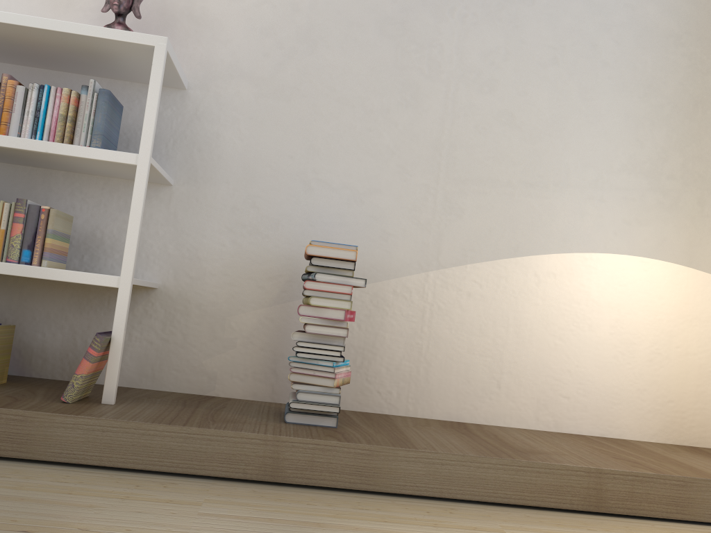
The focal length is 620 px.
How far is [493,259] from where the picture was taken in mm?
2889

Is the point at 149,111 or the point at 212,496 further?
the point at 149,111

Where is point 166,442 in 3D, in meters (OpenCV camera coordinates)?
(-0.61, 0.57, 2.01)

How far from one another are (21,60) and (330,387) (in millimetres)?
1938

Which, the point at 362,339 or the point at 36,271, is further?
the point at 362,339

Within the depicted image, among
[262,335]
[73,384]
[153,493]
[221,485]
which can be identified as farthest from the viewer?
[262,335]

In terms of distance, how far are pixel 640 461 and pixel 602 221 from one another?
1.14 meters

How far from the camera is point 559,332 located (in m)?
2.90

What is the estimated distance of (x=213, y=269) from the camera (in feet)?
9.05

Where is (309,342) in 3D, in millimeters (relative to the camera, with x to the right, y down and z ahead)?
(-176, 289, 2343)

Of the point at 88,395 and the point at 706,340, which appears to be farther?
the point at 706,340

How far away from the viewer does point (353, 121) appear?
2868 millimetres

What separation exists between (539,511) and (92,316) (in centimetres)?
197

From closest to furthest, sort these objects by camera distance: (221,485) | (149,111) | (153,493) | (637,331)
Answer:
(153,493) < (221,485) < (149,111) < (637,331)

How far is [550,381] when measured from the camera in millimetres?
2877

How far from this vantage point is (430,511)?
1959 mm

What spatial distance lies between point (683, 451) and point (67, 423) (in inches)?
99.2

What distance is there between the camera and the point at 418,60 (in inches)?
115

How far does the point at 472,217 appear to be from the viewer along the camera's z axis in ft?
9.50

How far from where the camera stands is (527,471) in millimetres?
2118

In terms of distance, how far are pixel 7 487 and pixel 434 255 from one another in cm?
188

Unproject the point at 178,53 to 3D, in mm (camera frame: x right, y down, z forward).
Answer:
(-809, -971, 2809)

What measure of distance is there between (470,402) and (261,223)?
126cm
